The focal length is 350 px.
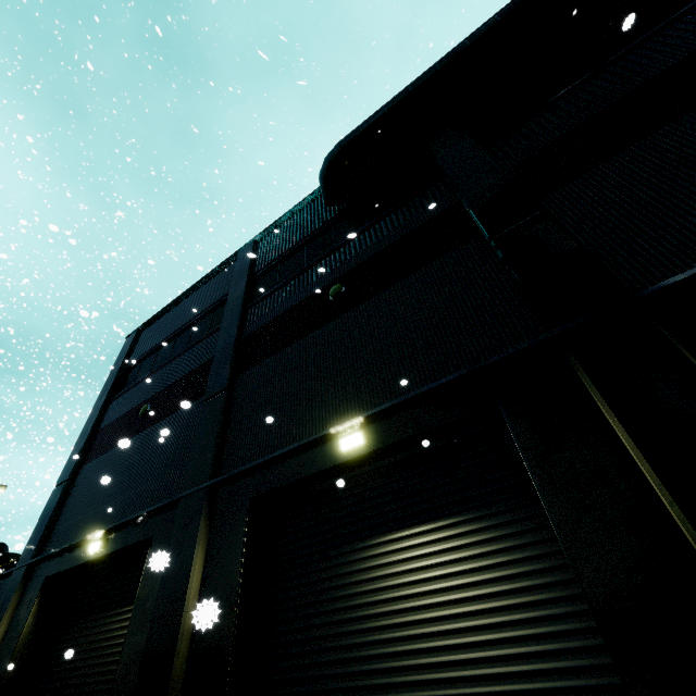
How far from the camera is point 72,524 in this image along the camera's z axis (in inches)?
413

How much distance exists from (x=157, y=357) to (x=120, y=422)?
9.63 ft

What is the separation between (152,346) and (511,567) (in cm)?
1528

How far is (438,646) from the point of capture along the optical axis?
4105 mm

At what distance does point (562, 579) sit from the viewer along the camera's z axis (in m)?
3.79

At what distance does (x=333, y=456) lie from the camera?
20.0ft

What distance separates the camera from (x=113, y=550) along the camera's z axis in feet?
27.9

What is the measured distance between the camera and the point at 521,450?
4.39 metres

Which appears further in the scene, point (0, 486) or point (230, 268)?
point (0, 486)

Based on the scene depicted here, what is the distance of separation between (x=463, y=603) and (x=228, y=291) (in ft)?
37.3

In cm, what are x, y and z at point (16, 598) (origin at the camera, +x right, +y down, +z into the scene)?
(-935, 708, 983)

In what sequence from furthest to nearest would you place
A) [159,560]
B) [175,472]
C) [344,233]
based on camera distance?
[344,233] → [175,472] → [159,560]

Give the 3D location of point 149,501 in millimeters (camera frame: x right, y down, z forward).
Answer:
(-4968, 3852, 8711)

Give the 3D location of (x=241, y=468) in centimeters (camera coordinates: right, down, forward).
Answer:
(-211, 240, 694)

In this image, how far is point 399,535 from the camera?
505 cm

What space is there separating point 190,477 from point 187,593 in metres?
2.35

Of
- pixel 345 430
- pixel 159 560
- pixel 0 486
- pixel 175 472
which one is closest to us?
pixel 159 560

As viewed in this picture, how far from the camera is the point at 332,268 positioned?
31.6 feet

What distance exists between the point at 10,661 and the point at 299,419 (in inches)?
384

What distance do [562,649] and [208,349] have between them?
10915 millimetres

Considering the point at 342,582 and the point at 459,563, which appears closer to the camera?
the point at 459,563

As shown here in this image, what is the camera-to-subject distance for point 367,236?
943 cm

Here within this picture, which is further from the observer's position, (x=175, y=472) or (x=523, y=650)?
(x=175, y=472)
